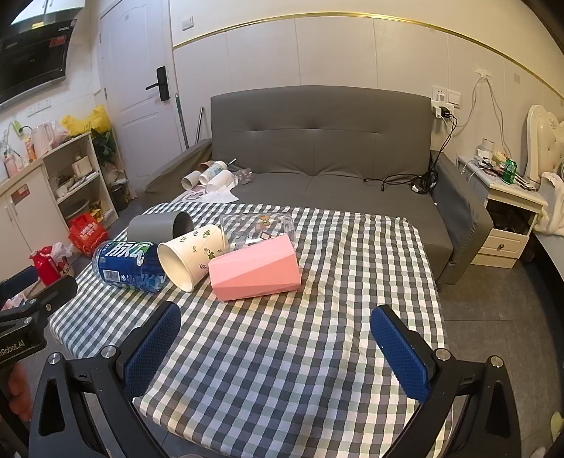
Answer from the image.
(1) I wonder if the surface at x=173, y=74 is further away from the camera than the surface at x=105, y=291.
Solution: Yes
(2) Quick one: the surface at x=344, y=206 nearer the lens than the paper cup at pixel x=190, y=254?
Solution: No
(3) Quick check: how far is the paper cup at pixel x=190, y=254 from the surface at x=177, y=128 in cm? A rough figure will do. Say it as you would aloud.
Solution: One hundred forty-six centimetres
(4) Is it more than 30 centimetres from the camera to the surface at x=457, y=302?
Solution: Yes
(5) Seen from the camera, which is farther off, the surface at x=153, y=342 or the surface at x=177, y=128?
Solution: The surface at x=177, y=128
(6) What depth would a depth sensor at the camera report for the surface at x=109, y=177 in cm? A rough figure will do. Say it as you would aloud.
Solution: One hundred sixty-three centimetres
